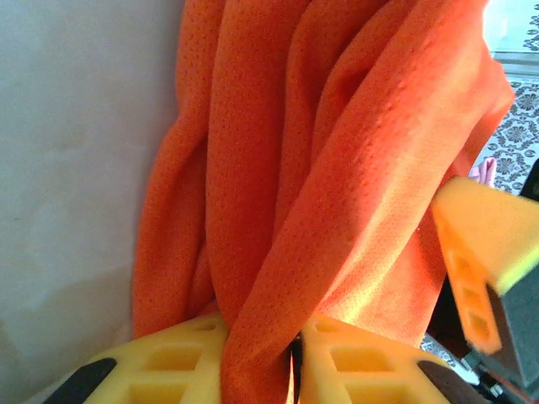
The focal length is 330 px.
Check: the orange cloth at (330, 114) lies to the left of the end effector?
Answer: nope
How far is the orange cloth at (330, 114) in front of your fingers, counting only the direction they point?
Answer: 6 mm
